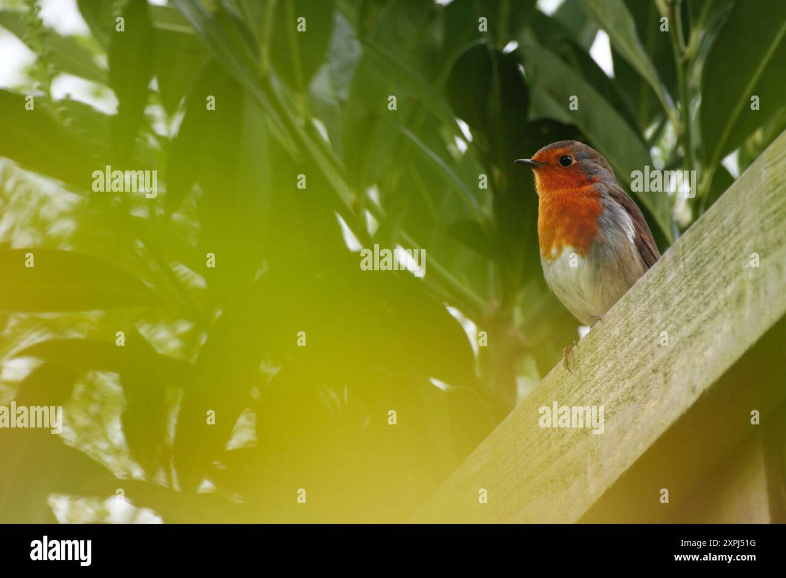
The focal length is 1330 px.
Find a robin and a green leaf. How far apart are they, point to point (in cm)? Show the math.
Robin: at (586, 230), depth ≈ 72.1 cm
Green leaf: at (597, 123), depth ≈ 64.0 cm
Difference in the image plane ≈ 4.9 cm
Depth difference = 72.1 - 64.0 = 8.1 cm
Total distance = √(difference in the image plane² + depth difference²) = √(4.9² + 8.1²) = 9.5 cm
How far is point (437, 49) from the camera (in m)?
0.691
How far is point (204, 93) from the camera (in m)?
0.647
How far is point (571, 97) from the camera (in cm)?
64.9
